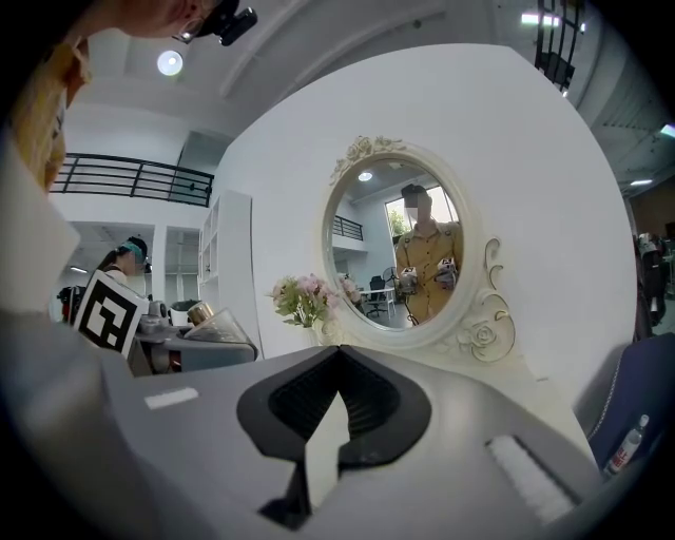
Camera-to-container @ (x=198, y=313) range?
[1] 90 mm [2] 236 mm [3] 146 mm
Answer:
[3]
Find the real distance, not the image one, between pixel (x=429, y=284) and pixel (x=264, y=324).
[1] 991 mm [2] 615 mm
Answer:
[1]
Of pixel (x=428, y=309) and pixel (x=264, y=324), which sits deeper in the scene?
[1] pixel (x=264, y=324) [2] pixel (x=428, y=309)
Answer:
[1]
